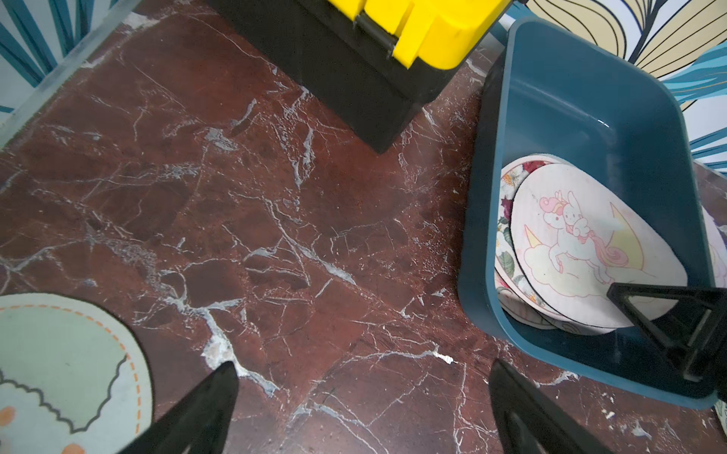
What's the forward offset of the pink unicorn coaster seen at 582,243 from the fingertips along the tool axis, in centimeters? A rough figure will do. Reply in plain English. In the pointing direction, the distance still to close between the jaws and the pink unicorn coaster seen at 582,243 is 18 cm.
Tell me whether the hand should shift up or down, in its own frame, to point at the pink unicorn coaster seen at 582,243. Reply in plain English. To aim directly at the pink unicorn coaster seen at 582,243, the end effector must shift, in its own frame, down.
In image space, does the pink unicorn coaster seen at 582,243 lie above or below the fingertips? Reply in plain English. In the 2D image, the pink unicorn coaster seen at 582,243 is above the fingertips.
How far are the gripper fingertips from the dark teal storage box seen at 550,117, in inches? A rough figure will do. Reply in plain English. The separation between the fingertips and the dark teal storage box seen at 550,117 measures 17 in.
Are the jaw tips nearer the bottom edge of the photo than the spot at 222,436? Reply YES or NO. NO.
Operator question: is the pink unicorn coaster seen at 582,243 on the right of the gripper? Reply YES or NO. YES.
